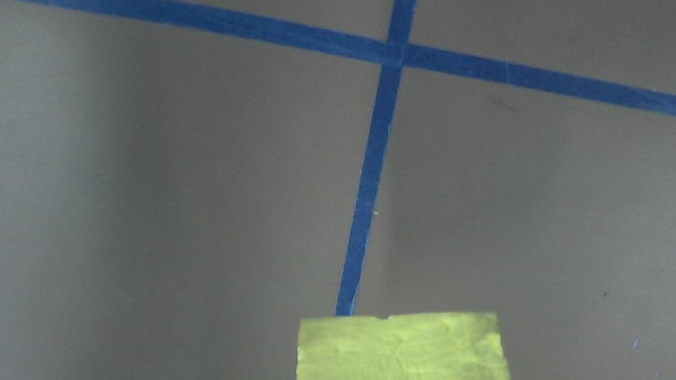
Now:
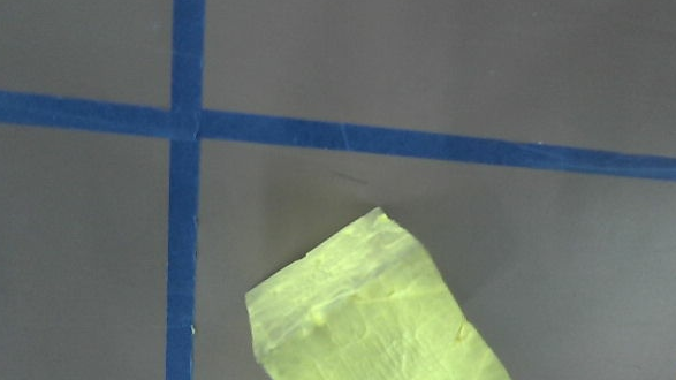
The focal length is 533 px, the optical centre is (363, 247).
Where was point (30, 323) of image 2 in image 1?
[261, 196]
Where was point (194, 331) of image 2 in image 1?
[373, 214]
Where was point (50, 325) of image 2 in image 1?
[274, 199]
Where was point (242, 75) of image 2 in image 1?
[441, 19]
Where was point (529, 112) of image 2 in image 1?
[648, 64]
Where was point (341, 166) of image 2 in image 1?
[500, 96]
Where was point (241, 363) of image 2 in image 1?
[402, 243]
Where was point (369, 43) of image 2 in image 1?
[537, 0]
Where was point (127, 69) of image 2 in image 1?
[360, 8]
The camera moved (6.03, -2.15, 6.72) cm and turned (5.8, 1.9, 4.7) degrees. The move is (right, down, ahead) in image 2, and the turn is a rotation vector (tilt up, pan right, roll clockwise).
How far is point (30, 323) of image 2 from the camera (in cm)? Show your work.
Same point in image 1: (261, 196)
Lens distortion: small
Corrected for the turn = (261, 196) rotated by (-5.8, -1.9, -4.7) degrees = (241, 259)
Parallax in x = 241 − 30 = 211 px
Pixels from centre = 241 − 363 = -122 px
Depth = (focal length × move right − pixels from centre × move ahead) ÷ parallax = (533 × 6.03 − (-122) × 6.72) ÷ 211 = (3213.99 − (-819.84)) ÷ 211 = 4033.83 ÷ 211 = 19.1 cm
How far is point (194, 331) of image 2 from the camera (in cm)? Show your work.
Same point in image 1: (373, 214)
Lens distortion: small
Corrected for the turn = (373, 214) rotated by (-5.8, -1.9, -4.7) degrees = (355, 268)
Parallax in x = 355 − 194 = 161 px
Pixels from centre = 355 − 363 = -8 px
Depth = (focal length × move right − pixels from centre × move ahead) ÷ parallax = (533 × 6.03 − (-8) × 6.72) ÷ 161 = (3213.99 − (-53.76)) ÷ 161 = 3267.75 ÷ 161 = 20.3 cm
